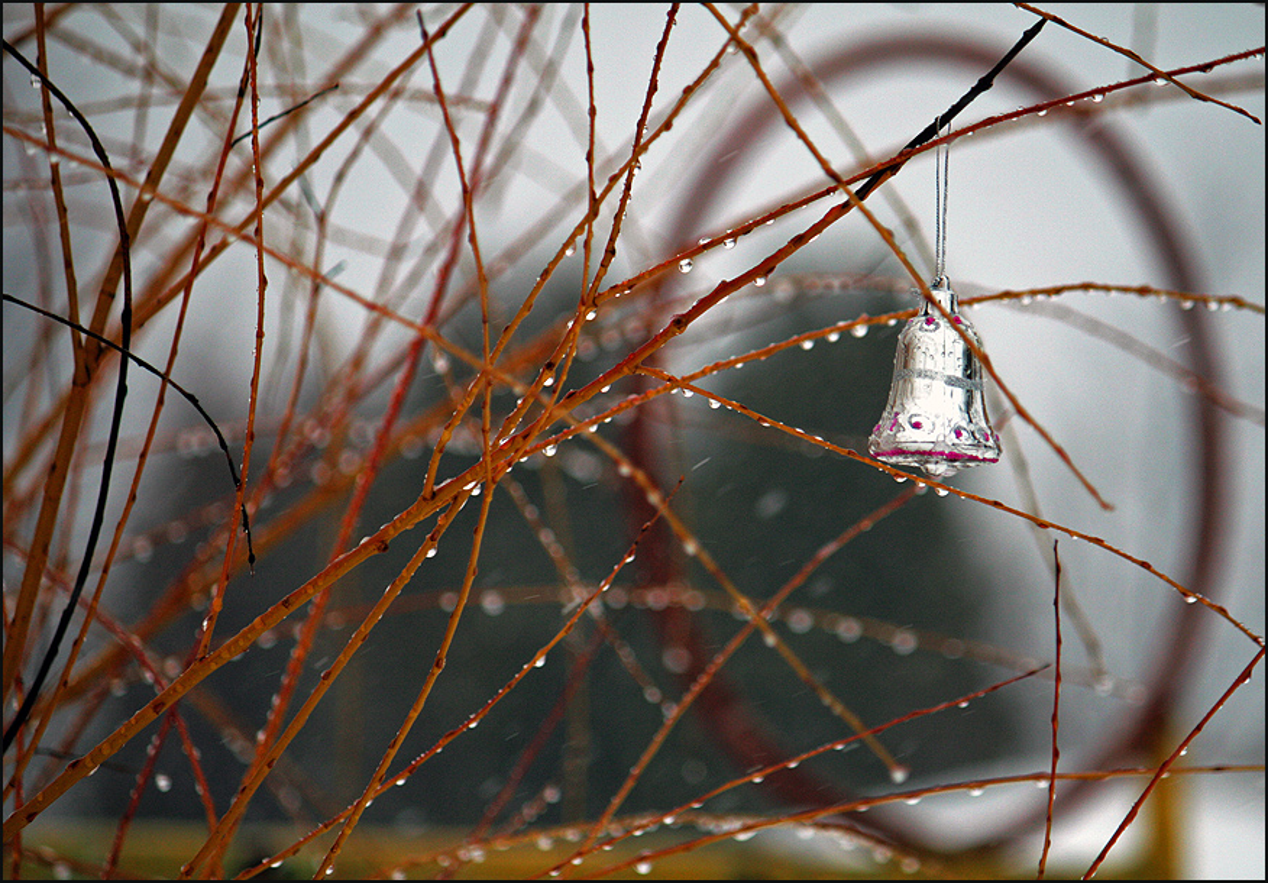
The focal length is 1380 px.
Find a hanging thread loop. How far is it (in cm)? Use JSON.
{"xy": [941, 207], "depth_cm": 40.0}
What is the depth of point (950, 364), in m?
0.406
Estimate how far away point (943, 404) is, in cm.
40.0
